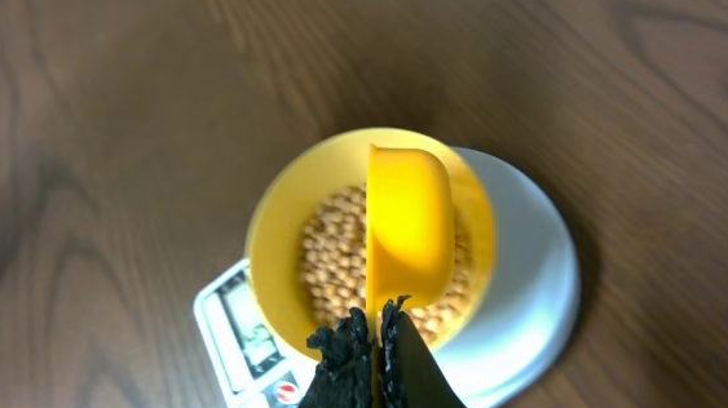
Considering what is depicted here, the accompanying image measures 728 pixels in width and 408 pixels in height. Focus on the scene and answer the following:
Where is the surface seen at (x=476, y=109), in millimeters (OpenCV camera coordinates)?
(83, -70, 308)

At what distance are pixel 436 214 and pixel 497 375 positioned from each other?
4.19 inches

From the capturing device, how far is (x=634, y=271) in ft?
0.774

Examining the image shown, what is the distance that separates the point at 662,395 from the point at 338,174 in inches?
7.82

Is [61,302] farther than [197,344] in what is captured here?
Yes

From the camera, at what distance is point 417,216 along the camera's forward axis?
0.137 m

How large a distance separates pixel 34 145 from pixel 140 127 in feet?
0.422

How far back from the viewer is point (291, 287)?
21.0 centimetres

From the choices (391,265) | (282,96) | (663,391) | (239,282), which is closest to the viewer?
(391,265)

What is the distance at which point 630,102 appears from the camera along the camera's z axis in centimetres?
28.0

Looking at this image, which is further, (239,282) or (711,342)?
(239,282)

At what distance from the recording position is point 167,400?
0.897ft

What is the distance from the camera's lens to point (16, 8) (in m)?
0.554

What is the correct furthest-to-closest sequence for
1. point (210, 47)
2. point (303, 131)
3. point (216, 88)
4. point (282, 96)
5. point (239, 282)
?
point (210, 47) → point (216, 88) → point (282, 96) → point (303, 131) → point (239, 282)

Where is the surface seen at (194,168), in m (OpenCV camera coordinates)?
(-0.143, -0.030, 0.353)

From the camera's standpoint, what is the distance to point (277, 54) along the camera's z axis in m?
0.386

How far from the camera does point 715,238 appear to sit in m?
0.233

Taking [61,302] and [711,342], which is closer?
[711,342]

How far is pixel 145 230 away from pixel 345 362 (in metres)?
0.314

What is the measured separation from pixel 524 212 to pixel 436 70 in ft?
0.520

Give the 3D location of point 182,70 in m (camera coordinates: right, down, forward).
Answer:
(-0.179, -0.132, 0.411)

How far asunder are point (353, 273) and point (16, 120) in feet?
1.490

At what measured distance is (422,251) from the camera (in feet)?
0.447
